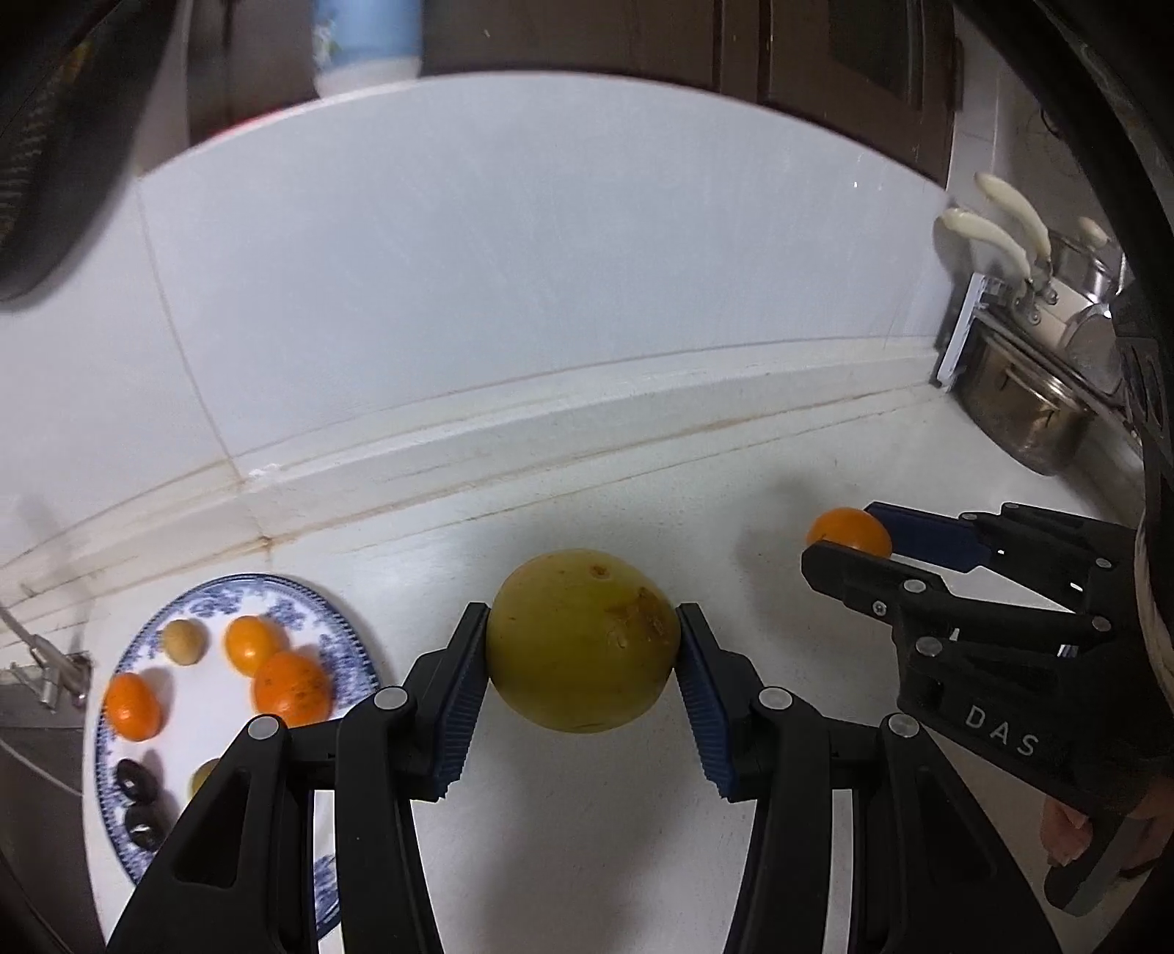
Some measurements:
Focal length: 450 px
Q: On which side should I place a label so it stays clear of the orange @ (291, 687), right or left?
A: right
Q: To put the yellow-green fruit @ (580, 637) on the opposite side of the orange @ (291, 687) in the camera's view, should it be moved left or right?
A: left
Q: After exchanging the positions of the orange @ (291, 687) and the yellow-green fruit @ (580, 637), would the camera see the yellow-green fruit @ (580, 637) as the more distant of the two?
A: yes
